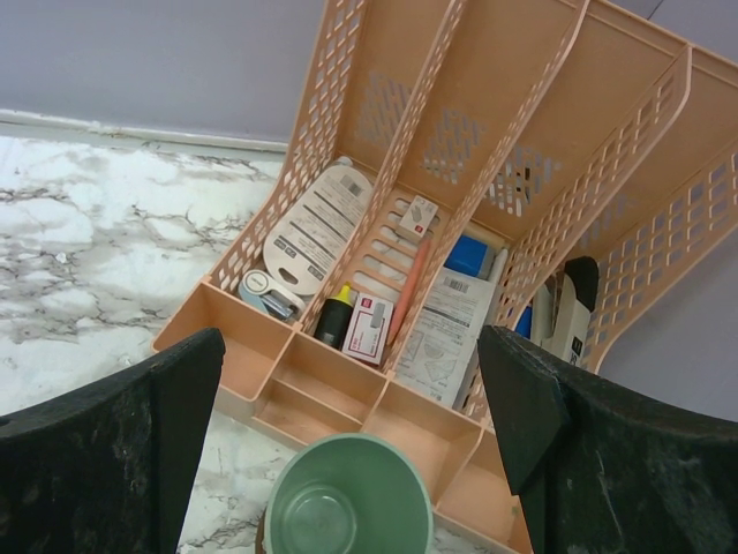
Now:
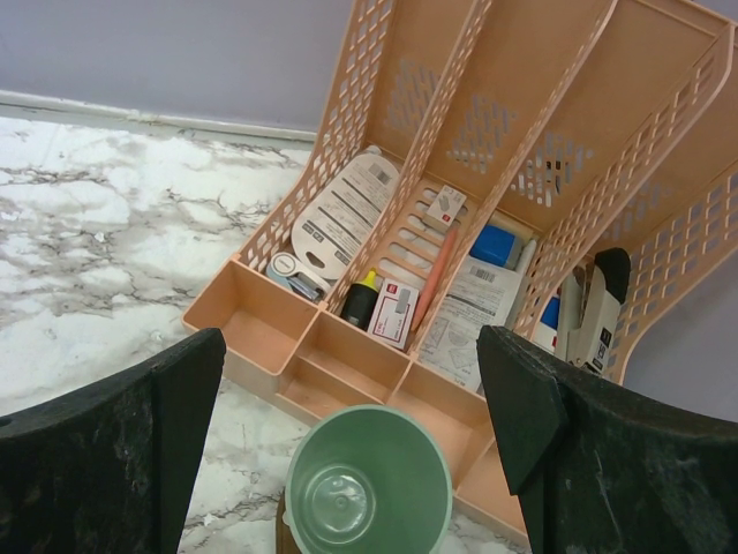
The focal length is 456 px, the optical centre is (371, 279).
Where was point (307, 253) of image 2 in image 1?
[279, 269]
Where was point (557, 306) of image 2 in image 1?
[530, 315]
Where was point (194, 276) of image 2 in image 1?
[163, 295]
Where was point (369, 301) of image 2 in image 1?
[344, 317]
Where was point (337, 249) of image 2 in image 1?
[310, 264]
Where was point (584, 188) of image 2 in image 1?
[553, 199]
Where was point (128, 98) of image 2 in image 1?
[88, 110]
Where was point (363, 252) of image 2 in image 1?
[338, 267]
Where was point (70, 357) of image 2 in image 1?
[33, 386]
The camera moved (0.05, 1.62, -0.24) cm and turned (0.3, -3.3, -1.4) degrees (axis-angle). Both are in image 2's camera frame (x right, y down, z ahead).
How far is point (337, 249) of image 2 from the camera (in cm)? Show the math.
Match in image 1: (310, 264)
Lens distortion: small
With the camera's turn undone = (310, 264) rotated by (-0.3, 3.3, 1.4) degrees = (337, 265)
Disparity in y = 265 - 249 = 16 px
Pixels from centre = 265 - 279 = -14 px
Depth = (focal length · move down - pixels from centre · move ahead) / disparity = (456 · 1.62 - (-14) · (-0.24)) / 16 = (738.72 - 3.36) / 16 = 735.36 / 16 = 46.0 cm
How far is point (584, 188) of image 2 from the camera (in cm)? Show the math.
Match in image 1: (553, 199)
Lens distortion: small
With the camera's turn undone = (553, 199) rotated by (-0.3, 3.3, 1.4) degrees = (586, 204)
Disparity in y = 204 - 188 = 16 px
Pixels from centre = 204 - 279 = -75 px
Depth = (focal length · move down - pixels from centre · move ahead) / disparity = (456 · 1.62 - (-75) · (-0.24)) / 16 = (738.72 - 18) / 16 = 720.72 / 16 = 45.0 cm
